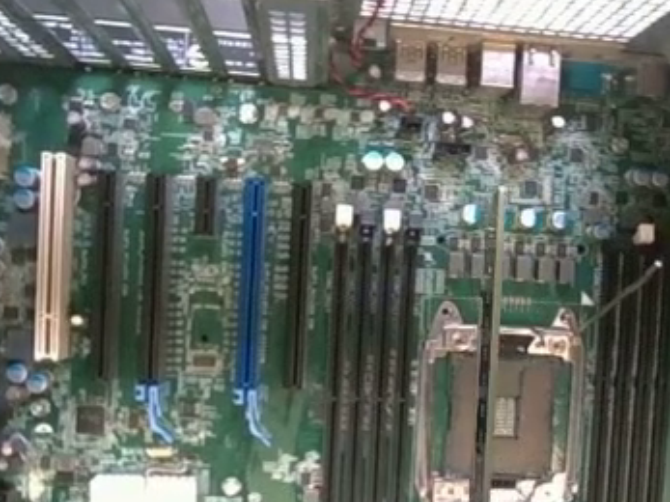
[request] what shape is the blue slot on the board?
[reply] long, narrow rectangle
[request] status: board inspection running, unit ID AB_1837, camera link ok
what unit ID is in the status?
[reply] AB_1837
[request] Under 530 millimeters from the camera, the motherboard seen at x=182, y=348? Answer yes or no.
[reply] yes
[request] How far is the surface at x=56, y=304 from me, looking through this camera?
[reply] 320 millimeters
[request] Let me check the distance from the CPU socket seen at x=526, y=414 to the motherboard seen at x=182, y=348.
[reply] 158 millimeters
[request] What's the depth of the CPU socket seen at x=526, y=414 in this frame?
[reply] 341 millimeters
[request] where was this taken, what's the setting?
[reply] Inside an open computer case, looking at a green circuit board.
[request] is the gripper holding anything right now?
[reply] Can't tell for sure: no jaws are clearly visible, but a thin upright bar crosses in front of the CPU socket and might be held.
